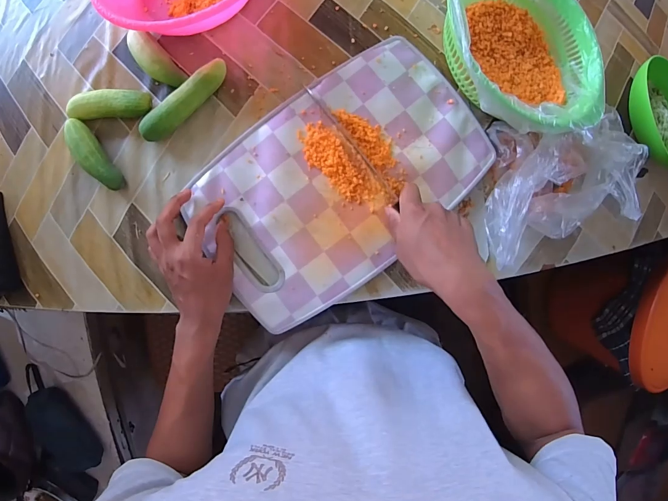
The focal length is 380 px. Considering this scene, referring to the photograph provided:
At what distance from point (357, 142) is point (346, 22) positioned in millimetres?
172

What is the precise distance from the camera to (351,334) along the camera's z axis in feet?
1.554

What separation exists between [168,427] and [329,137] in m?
0.395

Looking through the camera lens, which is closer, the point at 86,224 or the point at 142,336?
the point at 86,224

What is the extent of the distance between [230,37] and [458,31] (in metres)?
0.286

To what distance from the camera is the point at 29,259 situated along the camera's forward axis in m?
0.403

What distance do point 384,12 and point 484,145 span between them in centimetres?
22.2

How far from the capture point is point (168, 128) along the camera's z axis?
1.315 ft

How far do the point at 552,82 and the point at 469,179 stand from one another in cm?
18.3

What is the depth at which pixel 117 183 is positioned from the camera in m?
0.402

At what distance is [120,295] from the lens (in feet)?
1.389

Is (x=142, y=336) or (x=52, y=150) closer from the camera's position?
(x=52, y=150)

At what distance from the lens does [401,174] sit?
0.434 metres

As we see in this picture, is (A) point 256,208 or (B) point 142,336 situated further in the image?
(B) point 142,336

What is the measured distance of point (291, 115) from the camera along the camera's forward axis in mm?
424

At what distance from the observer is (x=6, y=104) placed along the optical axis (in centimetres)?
38.6

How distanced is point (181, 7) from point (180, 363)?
1.494ft

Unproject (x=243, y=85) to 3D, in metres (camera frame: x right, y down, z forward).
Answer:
(-0.108, -0.201, 0.424)

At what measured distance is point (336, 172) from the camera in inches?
16.76

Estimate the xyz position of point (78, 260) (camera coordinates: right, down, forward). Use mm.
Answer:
(-327, 22, 412)

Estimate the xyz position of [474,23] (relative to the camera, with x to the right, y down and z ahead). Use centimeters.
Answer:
(20.1, -29.0, 41.6)
